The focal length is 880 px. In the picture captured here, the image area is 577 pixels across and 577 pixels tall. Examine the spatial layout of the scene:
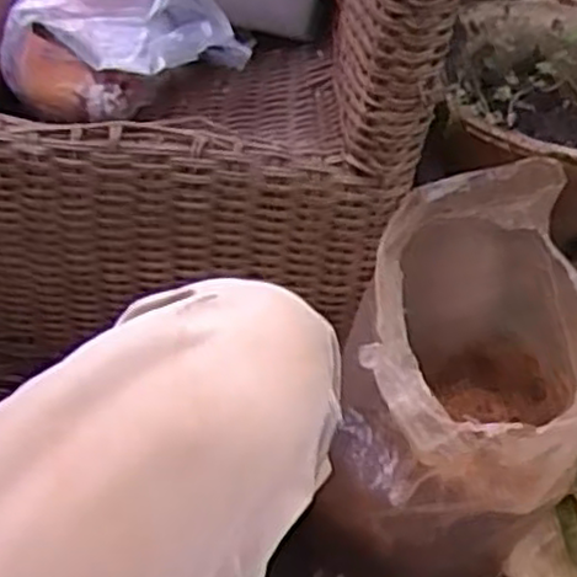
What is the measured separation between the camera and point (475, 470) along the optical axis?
2.113ft

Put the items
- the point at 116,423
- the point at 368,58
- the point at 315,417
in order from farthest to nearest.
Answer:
1. the point at 368,58
2. the point at 315,417
3. the point at 116,423

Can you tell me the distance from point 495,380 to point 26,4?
19.77 inches

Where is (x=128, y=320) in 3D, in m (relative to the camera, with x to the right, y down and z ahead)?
(-0.081, 0.016, 0.453)

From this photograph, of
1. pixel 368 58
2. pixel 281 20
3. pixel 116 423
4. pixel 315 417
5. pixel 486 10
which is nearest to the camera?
pixel 116 423

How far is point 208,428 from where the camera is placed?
1.370ft

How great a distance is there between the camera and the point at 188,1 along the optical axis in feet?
2.322

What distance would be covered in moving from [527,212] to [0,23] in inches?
17.73

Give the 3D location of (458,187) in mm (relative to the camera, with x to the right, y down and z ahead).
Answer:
(131, -78, 674)

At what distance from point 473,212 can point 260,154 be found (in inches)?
7.14

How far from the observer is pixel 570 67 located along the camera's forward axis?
3.166 feet

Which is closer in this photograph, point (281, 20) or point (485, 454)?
point (485, 454)

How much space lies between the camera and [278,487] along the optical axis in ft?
1.474

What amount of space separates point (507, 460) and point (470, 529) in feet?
0.398

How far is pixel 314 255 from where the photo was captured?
0.700 metres

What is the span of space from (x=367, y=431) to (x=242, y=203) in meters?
0.221

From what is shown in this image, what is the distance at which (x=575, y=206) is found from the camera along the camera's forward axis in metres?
0.881

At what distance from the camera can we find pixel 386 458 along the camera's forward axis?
0.720m

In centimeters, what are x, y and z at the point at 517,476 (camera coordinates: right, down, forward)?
(16.8, 13.8, 64.1)

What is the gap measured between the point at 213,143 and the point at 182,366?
0.880ft

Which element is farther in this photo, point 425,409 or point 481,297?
point 481,297

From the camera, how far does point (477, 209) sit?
698 millimetres

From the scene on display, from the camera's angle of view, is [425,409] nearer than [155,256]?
Yes
